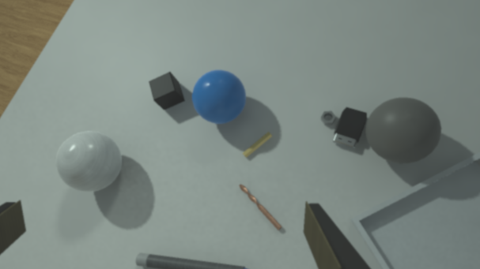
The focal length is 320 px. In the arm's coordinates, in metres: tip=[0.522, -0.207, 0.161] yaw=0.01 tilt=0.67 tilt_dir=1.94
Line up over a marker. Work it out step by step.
Marker: at (194, 266)
Where the gripper would land if it went straight down: (261, 240)
Error right in the image ≈ -0.063 m
Error up in the image ≈ -0.022 m
Image right, in the arm's axes = (cos(yaw), sin(yaw)) = (cos(0.01), sin(0.01)) = (1.000, 0.010)
Image up, in the arm's axes = (-sin(yaw), cos(yaw)) = (-0.010, 1.000)
Move = error right · image right + error up · image up = -0.063 · (1.000, 0.010) + (-0.022) · (-0.010, 1.000) = (-0.063, -0.023) m
Goal = tip + move = (0.522, -0.207) + (-0.063, -0.023) = (0.459, -0.230) m
Distance to move = √((-0.063)² + (-0.023)²) = 0.067 m
Lined up to begin with (within 0.02 m)? 0.067 ≥ 0.02, so no
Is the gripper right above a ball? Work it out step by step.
Ball: at (219, 96)
Where the gripper would land if it went straight down: (261, 240)
Error right in the image ≈ -0.028 m
Error up in the image ≈ 0.133 m
Image right, in the arm's axes = (cos(yaw), sin(yaw)) = (cos(0.01), sin(0.01)) = (1.000, 0.010)
Image up, in the arm's axes = (-sin(yaw), cos(yaw)) = (-0.010, 1.000)
Move = error right · image right + error up · image up = -0.028 · (1.000, 0.010) + 0.133 · (-0.010, 1.000) = (-0.029, 0.133) m
Goal = tip + move = (0.522, -0.207) + (-0.029, 0.133) = (0.493, -0.074) m
Distance to move = √((-0.029)² + 0.133²) = 0.136 m
Lined up (within 0.02 m)? 0.136 ≥ 0.02, so no
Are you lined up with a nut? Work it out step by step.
Nut: at (328, 113)
Where the gripper would land if it went straight down: (261, 240)
Error right in the image ≈ 0.074 m
Error up in the image ≈ 0.123 m
Image right, in the arm's axes = (cos(yaw), sin(yaw)) = (cos(0.01), sin(0.01)) = (1.000, 0.010)
Image up, in the arm's axes = (-sin(yaw), cos(yaw)) = (-0.010, 1.000)
Move = error right · image right + error up · image up = 0.074 · (1.000, 0.010) + 0.123 · (-0.010, 1.000) = (0.073, 0.124) m
Goal = tip + move = (0.522, -0.207) + (0.073, 0.124) = (0.595, -0.083) m
Distance to move = √(0.073² + 0.124²) = 0.144 m
Lined up (within 0.02 m)? 0.144 ≥ 0.02, so no
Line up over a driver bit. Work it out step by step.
Driver bit: at (257, 144)
Where the gripper would land if it went straight down: (261, 240)
Error right in the image ≈ 0.000 m
Error up in the image ≈ 0.096 m
Image right, in the arm's axes = (cos(yaw), sin(yaw)) = (cos(0.01), sin(0.01)) = (1.000, 0.010)
Image up, in the arm's axes = (-sin(yaw), cos(yaw)) = (-0.010, 1.000)
Move = error right · image right + error up · image up = 0.000 · (1.000, 0.010) + 0.096 · (-0.010, 1.000) = (-0.001, 0.096) m
Goal = tip + move = (0.522, -0.207) + (-0.001, 0.096) = (0.521, -0.111) m
Distance to move = √((-0.001)² + 0.096²) = 0.096 m
Lined up to begin with (within 0.02 m)? 0.096 ≥ 0.02, so no
